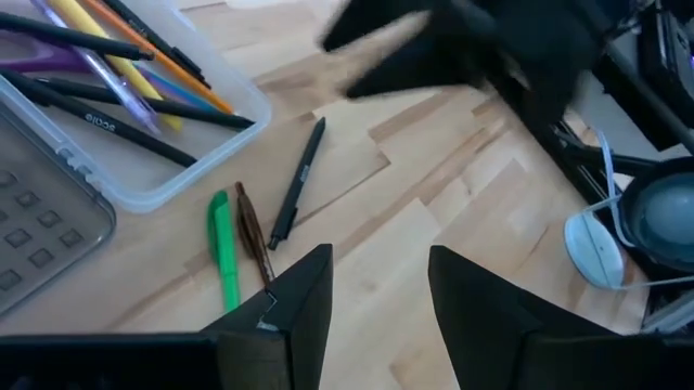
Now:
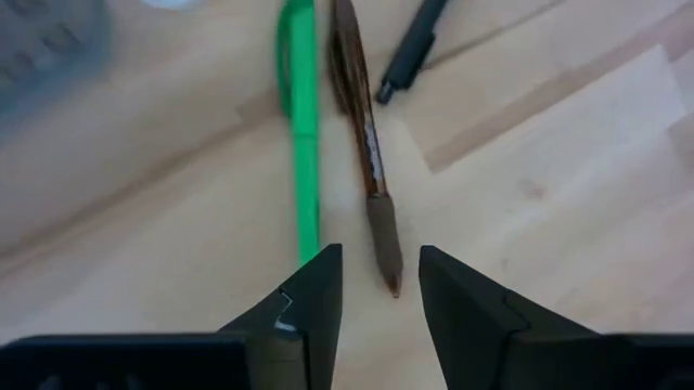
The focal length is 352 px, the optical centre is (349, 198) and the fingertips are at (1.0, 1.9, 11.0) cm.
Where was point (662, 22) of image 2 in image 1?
[416, 185]
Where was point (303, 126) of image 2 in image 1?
[227, 268]
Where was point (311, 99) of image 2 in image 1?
[231, 251]
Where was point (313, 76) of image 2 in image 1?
[231, 239]
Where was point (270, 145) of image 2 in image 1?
[206, 283]
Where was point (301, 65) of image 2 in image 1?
[224, 234]
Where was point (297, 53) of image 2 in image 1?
[221, 228]
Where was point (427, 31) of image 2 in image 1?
[292, 207]
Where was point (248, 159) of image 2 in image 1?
[193, 294]
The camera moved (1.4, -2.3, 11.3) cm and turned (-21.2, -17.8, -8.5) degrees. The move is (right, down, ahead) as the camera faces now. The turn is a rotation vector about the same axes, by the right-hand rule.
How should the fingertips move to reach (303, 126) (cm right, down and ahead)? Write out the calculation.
Match in image 1: (227, 268)
Lens distortion: small
Corrected for the turn = (227, 268) rotated by (21.2, 17.8, 8.5) degrees = (343, 125)
Disparity in x = 343 - 303 = 40 px
Pixels from centre = 343 - 349 = -6 px
Depth = (focal length × move right - pixels from centre × move ahead) / disparity = (352 × 1.4 - (-6) × 11.3) / 40 = (492.8 - (-67.8)) / 40 = 560.6 / 40 = 14.0 cm
Right of the camera = (x - centre x) × depth / focal length = (303 - 349) × 14.0 / 352 = -1.8 cm
Down from the camera = (y - centre y) × depth / focal length = (126 - 198) × 14.0 / 352 = -2.9 cm
From the fingertips = (right, down, depth) - fingertips = (-1.8, -2.9, 14.0) - (1.0, 1.9, 11.0) = (-2.8, -4.8, 3.0) cm
Would closing now pinch that exact spot? no
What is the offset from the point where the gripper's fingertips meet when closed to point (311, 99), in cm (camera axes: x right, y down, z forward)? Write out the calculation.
Match in image 1: (231, 251)
Lens distortion: small
Corrected for the turn = (231, 251) rotated by (21.2, 17.8, 8.5) degrees = (348, 110)
Disparity in x = 348 - 311 = 37 px
Pixels from centre = 348 - 349 = -1 px
Depth = (focal length × move right - pixels from centre × move ahead) / disparity = (352 × 1.4 - (-1) × 11.3) / 37 = (492.8 - (-11.3)) / 37 = 504.1 / 37 = 13.6 cm
Right of the camera = (x - centre x) × depth / focal length = (311 - 349) × 13.6 / 352 = -1.5 cm
Down from the camera = (y - centre y) × depth / focal length = (99 - 198) × 13.6 / 352 = -3.8 cm
From the fingertips = (right, down, depth) - fingertips = (-1.5, -3.8, 13.6) - (1.0, 1.9, 11.0) = (-2.5, -5.7, 2.6) cm
Would closing now pinch that exact spot? no
